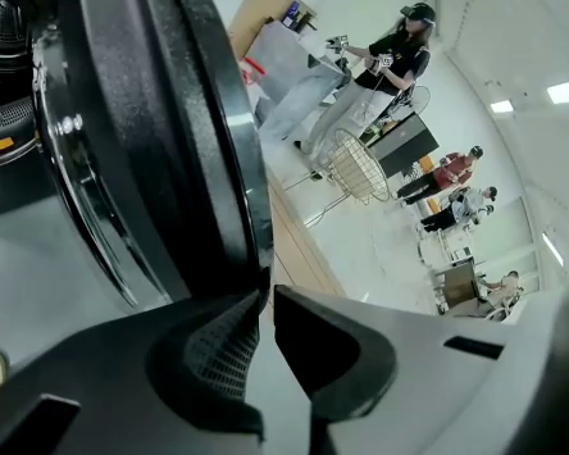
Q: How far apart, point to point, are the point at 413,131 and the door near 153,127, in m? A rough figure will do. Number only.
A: 2.7
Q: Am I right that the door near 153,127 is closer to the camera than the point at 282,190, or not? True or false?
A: true
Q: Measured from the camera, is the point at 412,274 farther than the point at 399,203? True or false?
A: false
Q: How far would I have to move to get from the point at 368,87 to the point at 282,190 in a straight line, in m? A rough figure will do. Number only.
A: 1.0
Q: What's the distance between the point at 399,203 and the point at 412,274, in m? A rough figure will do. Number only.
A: 1.3
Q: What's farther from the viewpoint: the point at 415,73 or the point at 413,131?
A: point at 413,131
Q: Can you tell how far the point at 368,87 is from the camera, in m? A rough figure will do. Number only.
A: 1.1
